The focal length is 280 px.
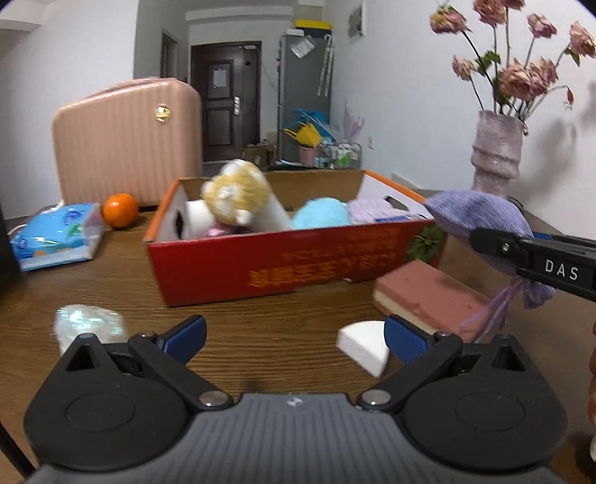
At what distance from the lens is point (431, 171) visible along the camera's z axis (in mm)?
1158

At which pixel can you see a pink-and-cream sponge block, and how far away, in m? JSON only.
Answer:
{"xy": [428, 299], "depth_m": 0.218}

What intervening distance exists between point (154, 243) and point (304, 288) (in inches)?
5.93

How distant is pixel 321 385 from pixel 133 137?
47.0cm

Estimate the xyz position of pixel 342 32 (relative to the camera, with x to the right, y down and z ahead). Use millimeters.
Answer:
(439, -2077, 2055)

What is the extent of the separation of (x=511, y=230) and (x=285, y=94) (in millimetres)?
2976

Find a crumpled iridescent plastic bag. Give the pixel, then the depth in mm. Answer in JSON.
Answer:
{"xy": [87, 325], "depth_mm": 142}

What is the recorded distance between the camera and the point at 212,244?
0.223 meters

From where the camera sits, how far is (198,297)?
247 mm

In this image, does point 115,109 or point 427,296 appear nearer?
point 427,296

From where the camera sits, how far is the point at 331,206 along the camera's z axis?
333 mm

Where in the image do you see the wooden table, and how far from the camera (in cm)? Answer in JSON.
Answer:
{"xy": [242, 335], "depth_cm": 22.2}

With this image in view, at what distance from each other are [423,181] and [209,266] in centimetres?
126.8

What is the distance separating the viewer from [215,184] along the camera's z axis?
0.250m

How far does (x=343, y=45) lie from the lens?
6.806 ft

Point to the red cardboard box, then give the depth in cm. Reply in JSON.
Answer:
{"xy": [282, 260], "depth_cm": 25.1}

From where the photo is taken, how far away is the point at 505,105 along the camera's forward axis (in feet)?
1.452

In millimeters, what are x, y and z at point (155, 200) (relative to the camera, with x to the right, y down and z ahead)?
(-258, -89, 460)

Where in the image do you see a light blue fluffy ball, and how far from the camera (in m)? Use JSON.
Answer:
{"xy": [322, 212], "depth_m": 0.327}

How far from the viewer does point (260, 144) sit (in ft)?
14.440

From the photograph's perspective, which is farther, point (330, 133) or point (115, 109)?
point (330, 133)

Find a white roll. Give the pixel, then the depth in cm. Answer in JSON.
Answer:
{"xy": [196, 218], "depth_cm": 31.6}

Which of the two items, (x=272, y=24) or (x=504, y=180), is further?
(x=272, y=24)
